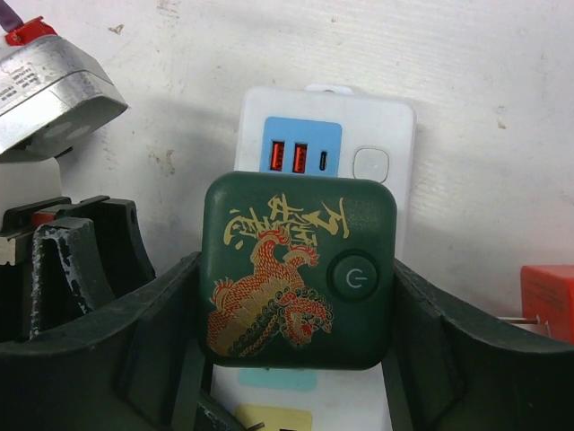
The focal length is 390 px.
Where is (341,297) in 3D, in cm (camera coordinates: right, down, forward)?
(1.5, 2.3, 10.9)

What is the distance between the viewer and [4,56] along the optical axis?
126 mm

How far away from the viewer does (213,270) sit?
10.9 centimetres

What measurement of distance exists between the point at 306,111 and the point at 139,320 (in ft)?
0.461

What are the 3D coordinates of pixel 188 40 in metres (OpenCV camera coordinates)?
(-0.060, -0.106, 0.238)

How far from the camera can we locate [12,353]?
0.153 ft

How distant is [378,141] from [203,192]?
0.106 meters

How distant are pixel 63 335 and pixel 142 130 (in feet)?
0.632

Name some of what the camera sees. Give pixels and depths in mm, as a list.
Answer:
- strip (373, 134): 186 mm
- dark green square plug (296, 269): 108 mm

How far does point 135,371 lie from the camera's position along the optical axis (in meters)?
0.079

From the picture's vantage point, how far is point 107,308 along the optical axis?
0.307ft

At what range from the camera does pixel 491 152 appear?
184 millimetres

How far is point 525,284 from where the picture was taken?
17.1 centimetres

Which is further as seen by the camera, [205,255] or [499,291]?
[499,291]

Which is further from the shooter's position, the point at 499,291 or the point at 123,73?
the point at 123,73

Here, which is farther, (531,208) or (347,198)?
(531,208)

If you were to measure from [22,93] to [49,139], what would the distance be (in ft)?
0.067

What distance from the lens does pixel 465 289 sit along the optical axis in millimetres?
185
